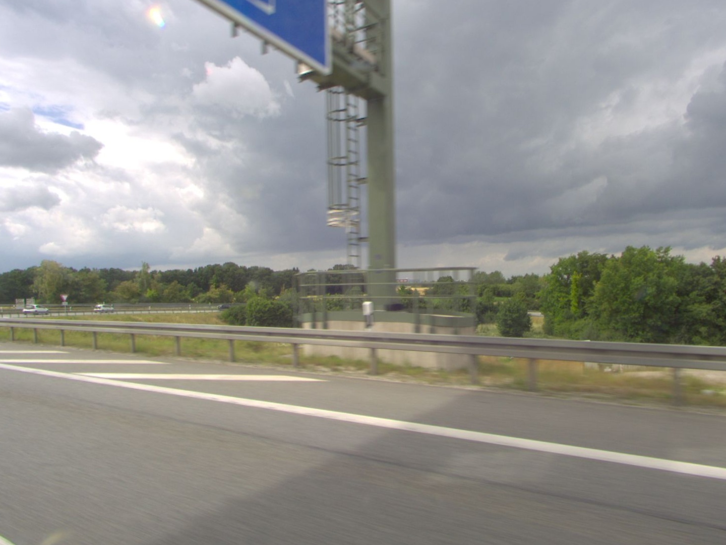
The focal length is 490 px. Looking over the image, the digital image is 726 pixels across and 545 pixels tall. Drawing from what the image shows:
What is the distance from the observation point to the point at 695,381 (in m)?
9.24

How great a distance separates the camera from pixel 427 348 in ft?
28.6

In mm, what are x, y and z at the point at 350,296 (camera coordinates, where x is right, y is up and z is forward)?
(-333, -625, 13402)

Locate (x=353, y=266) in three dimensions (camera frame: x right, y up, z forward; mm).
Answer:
(-227, 139, 12514)

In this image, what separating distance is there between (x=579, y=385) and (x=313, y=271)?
6.47m

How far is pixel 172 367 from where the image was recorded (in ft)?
34.0

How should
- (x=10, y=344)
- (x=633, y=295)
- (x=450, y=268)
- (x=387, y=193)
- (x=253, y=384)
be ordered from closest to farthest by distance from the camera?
(x=253, y=384), (x=450, y=268), (x=387, y=193), (x=10, y=344), (x=633, y=295)

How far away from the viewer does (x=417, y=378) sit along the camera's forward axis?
926 cm

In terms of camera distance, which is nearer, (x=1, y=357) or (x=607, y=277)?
(x=1, y=357)

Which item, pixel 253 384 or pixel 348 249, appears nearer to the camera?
pixel 253 384

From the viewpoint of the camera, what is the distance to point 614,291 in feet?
251

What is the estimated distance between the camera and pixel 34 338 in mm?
17864

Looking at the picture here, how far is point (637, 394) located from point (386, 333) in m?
4.27

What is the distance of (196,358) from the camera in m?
12.1

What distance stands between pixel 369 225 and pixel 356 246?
0.78m

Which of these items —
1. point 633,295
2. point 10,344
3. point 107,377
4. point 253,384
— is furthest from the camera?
point 633,295

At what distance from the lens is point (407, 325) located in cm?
1097

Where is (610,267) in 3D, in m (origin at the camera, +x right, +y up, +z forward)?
(39.84, 0.81, 79.11)

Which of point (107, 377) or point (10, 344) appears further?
point (10, 344)

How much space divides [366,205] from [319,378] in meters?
4.85

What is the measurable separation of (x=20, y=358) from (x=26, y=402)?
6117 mm

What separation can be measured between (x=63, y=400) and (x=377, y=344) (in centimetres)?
512

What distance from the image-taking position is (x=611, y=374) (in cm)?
1026
